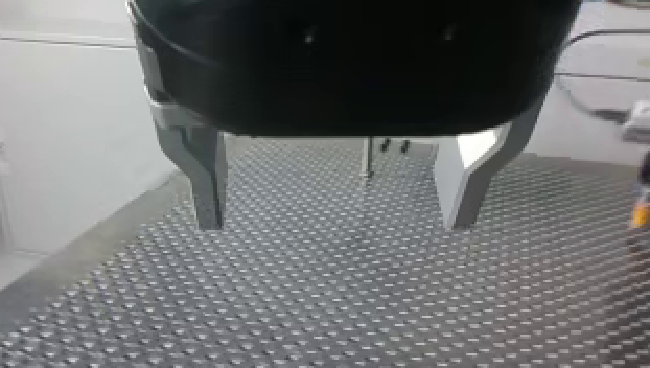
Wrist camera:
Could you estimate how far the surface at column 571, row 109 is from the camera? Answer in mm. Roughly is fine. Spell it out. One thousand three hundred forty-seven millimetres
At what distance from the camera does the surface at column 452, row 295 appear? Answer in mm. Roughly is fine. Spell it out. Five hundred ninety millimetres
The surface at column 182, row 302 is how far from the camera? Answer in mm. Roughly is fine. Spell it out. Five hundred sixty millimetres
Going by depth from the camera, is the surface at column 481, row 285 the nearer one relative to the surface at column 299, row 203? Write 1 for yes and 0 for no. 1
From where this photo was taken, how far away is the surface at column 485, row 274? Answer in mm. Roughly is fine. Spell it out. Six hundred twenty-eight millimetres
